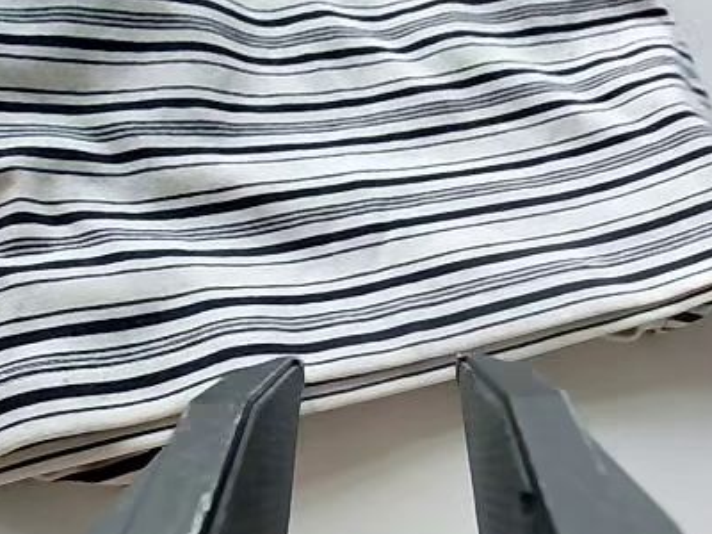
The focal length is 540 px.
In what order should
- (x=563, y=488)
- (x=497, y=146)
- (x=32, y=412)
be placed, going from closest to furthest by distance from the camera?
(x=563, y=488), (x=32, y=412), (x=497, y=146)

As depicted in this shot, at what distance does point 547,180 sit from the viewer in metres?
0.198

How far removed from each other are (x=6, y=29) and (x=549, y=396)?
0.654 ft

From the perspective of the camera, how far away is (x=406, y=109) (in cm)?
20.2

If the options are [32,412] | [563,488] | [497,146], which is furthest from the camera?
[497,146]

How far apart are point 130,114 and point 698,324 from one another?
205 millimetres

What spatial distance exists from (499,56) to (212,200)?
4.80 inches

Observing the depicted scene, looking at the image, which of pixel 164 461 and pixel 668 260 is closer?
pixel 164 461

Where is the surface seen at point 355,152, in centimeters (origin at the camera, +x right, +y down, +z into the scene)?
(0.0, -3.9, 19.1)

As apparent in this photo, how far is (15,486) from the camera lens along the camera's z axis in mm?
139

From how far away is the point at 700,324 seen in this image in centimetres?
18.4

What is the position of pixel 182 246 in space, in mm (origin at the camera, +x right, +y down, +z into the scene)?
(-52, -6, 170)

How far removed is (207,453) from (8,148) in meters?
0.145

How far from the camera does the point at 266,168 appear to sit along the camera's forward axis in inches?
7.23

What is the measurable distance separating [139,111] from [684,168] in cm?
19.4

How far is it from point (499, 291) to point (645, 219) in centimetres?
6.6

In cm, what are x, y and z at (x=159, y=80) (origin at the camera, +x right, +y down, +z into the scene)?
(-6.4, -6.0, 19.2)

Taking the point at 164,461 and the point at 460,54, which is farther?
the point at 460,54

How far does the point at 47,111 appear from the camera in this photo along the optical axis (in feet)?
0.598

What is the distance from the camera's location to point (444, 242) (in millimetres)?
180

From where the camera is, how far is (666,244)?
0.613 ft

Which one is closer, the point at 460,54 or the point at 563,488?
the point at 563,488

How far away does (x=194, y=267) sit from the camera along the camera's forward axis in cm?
16.6
